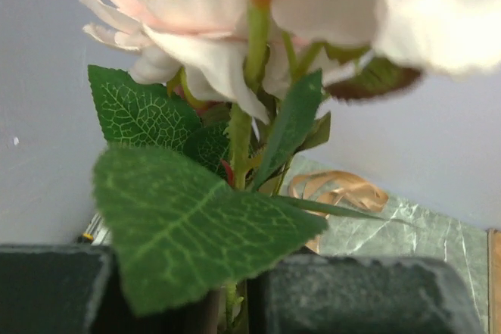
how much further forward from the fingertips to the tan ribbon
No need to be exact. ~0.21 metres
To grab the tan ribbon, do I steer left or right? right
